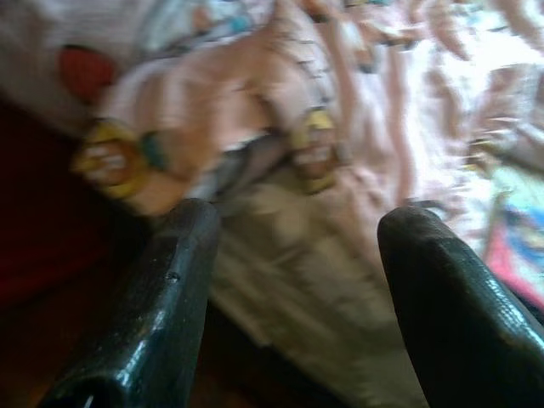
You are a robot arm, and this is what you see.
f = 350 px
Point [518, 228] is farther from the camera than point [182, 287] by 315 millimeters.
